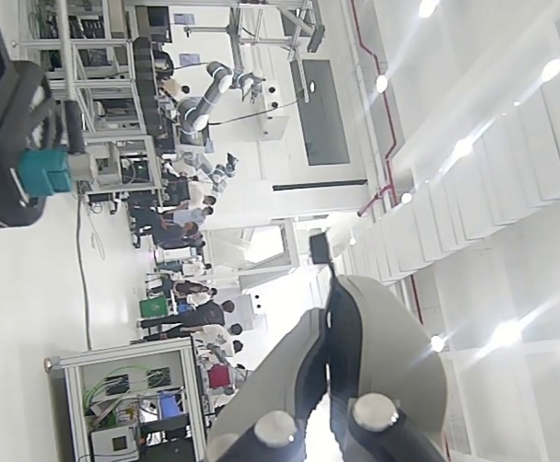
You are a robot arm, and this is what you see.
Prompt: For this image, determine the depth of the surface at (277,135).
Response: 6.23 m.

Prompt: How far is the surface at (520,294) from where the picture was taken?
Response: It's 4.15 m away.

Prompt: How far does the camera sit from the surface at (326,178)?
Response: Looks like 6.40 m.

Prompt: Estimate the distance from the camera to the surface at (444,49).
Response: Approximately 5.04 m.

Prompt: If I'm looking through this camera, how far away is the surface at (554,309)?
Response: The camera is 3.77 m from the surface at (554,309).

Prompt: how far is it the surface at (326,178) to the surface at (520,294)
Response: I get 3.11 m.

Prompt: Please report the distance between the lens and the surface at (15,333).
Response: 2.49 m or so.

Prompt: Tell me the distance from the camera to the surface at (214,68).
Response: 4.13 m from the camera.

